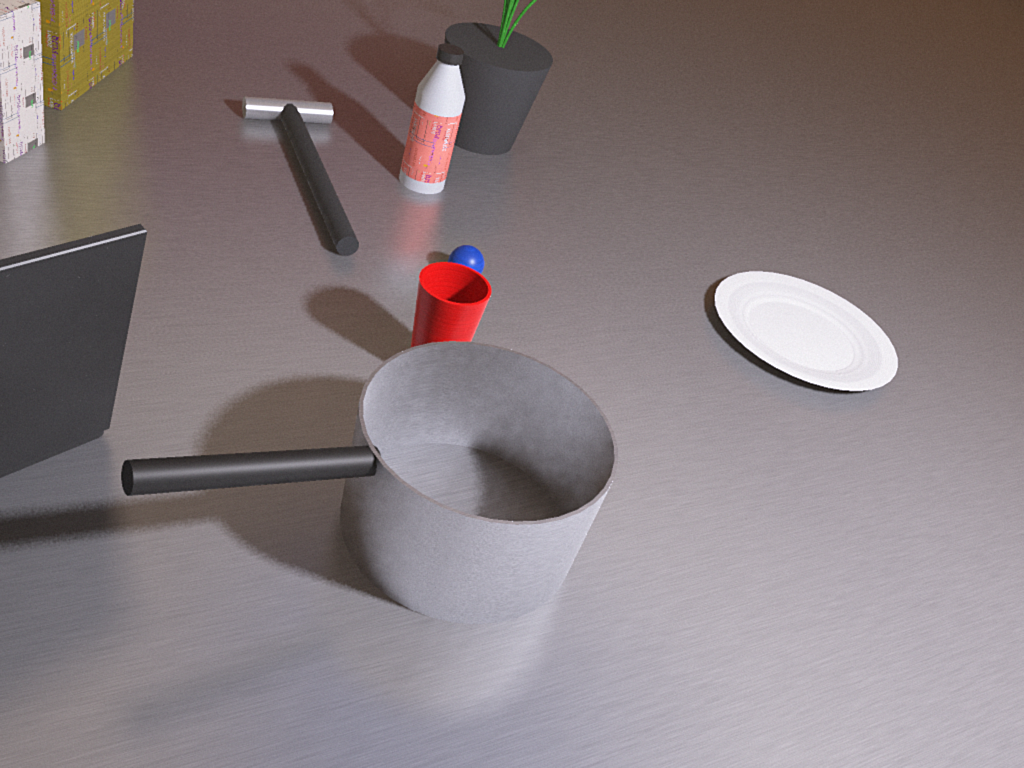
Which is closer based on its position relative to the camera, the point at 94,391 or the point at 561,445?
the point at 94,391

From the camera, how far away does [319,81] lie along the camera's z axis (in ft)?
4.603

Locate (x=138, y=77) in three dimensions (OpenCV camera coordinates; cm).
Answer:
(-47.5, -39.0, 127.7)

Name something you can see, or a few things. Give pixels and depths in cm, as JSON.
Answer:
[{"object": "plate", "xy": [806, 331], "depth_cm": 120.7}, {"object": "cup", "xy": [443, 313], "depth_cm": 89.2}]

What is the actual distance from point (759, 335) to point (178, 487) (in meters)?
0.755

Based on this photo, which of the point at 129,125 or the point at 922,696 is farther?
the point at 129,125

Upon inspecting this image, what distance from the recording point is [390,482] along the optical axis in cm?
69.3

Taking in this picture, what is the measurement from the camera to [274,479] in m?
0.653

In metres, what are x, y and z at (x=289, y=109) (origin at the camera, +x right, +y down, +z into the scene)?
(-0.279, -0.345, 1.261)

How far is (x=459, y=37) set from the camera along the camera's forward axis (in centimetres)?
130.3

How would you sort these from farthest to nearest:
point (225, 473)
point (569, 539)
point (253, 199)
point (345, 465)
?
point (253, 199), point (569, 539), point (345, 465), point (225, 473)

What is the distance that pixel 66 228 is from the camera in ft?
3.274

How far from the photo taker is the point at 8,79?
3.313 feet

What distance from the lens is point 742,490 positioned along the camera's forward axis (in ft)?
3.129

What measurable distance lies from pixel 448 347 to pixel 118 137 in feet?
1.899

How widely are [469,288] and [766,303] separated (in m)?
0.459

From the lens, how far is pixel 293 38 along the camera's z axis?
4.898 feet

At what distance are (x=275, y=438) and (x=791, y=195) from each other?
971 mm
